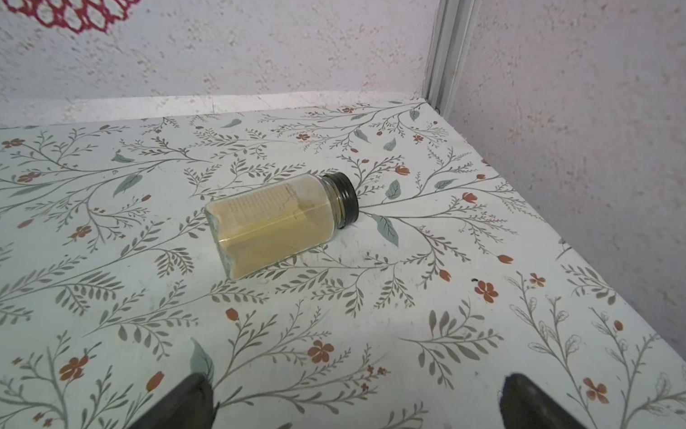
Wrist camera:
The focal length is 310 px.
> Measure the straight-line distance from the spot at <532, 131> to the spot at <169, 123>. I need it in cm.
43.1 centimeters
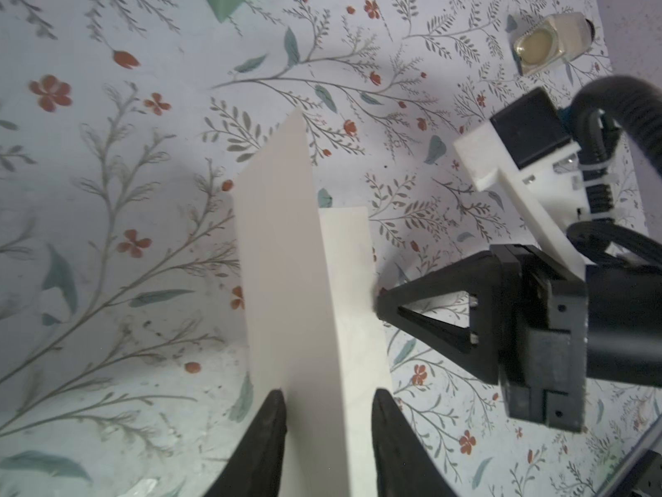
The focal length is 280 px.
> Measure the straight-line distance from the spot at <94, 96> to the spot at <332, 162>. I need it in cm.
14.0 centimeters
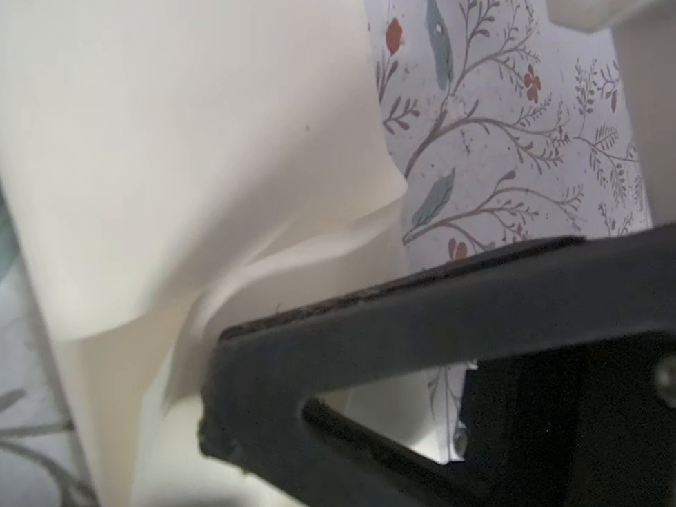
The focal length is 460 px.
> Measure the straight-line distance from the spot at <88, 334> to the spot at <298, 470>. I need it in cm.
4.0 centimeters
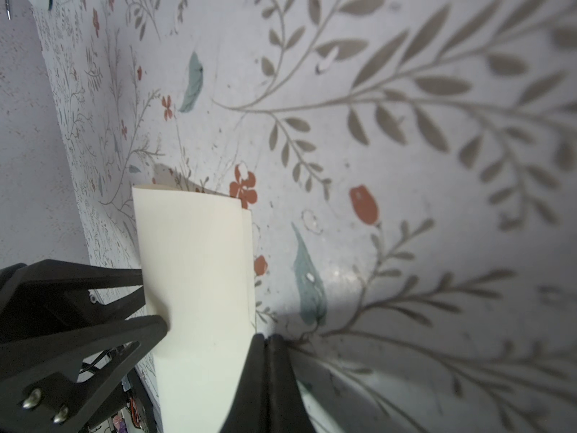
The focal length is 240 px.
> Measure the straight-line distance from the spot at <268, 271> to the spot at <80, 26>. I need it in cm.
27.4 centimeters
